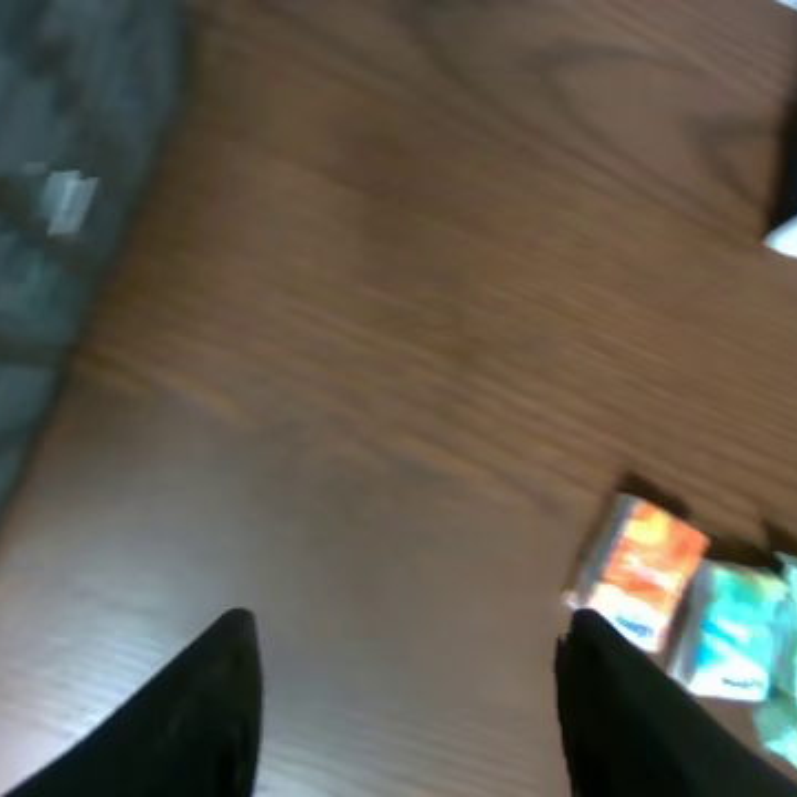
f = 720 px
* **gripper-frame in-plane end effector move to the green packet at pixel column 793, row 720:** right by 213 millimetres / down by 256 millimetres
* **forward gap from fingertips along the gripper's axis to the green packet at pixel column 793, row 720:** 202 millimetres
